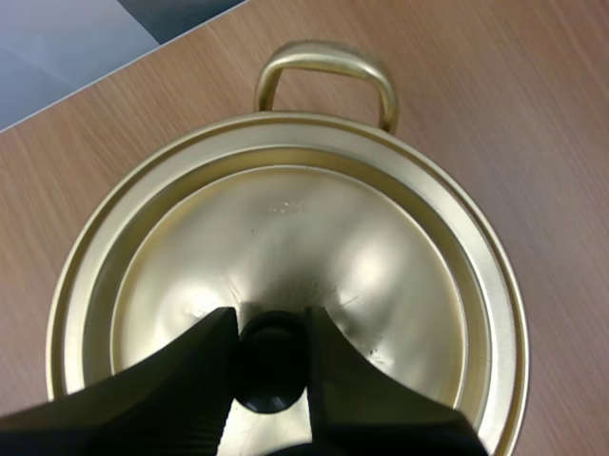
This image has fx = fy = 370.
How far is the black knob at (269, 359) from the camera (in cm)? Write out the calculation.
True size ≈ 3.1 cm
Edges: (269, 312), (269, 413)
Size in pixels = 413 − 312 = 101 px
Depth = focal length × true size ÷ size in pixels = 370 × 3.1 ÷ 101 = 11.4 cm
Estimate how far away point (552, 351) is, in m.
0.20
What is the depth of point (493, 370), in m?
0.13
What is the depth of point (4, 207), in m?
0.22
